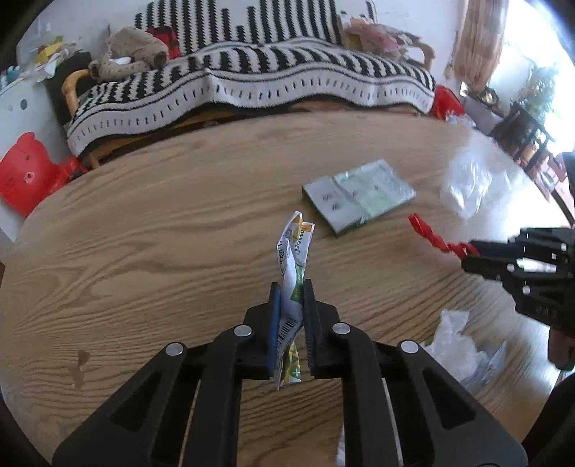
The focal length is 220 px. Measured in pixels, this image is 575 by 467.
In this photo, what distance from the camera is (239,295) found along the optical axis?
0.144 meters

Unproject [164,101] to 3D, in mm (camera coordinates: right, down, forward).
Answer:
(-412, -436, 551)

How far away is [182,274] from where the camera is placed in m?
0.151

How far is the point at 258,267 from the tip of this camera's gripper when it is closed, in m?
0.036

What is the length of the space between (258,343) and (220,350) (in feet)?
0.048

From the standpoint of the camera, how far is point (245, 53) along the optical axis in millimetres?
595

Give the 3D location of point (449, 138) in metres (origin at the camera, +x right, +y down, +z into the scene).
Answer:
(0.318, -0.184, 0.320)

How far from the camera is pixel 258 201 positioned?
196mm

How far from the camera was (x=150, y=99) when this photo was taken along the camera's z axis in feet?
1.736

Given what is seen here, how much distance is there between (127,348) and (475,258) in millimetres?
279

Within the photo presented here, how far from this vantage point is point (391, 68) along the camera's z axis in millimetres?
669

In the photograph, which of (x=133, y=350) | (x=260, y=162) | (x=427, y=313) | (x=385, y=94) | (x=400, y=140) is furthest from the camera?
(x=385, y=94)

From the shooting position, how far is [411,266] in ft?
0.523

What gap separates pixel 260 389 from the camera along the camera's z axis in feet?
0.353

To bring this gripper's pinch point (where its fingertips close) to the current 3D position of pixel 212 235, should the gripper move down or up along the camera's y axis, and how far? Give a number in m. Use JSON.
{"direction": "up", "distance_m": 0.032}

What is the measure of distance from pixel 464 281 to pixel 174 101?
83.2cm

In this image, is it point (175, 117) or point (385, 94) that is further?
point (385, 94)

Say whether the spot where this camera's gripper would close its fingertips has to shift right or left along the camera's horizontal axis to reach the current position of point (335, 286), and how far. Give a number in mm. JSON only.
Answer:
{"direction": "right", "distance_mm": 33}

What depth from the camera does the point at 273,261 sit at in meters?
0.161

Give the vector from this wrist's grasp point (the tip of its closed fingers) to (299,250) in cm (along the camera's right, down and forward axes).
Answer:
(0.7, -2.3, 0.8)

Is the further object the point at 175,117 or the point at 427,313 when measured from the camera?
the point at 175,117

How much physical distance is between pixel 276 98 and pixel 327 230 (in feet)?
2.233

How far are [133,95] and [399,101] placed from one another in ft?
3.467

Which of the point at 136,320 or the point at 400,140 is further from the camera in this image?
the point at 400,140

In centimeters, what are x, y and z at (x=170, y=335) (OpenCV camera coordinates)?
(-8.1, 7.1, 12.3)

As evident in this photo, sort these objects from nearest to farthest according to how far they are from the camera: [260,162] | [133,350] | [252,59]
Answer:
[133,350], [260,162], [252,59]

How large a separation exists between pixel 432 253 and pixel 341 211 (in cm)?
9.4
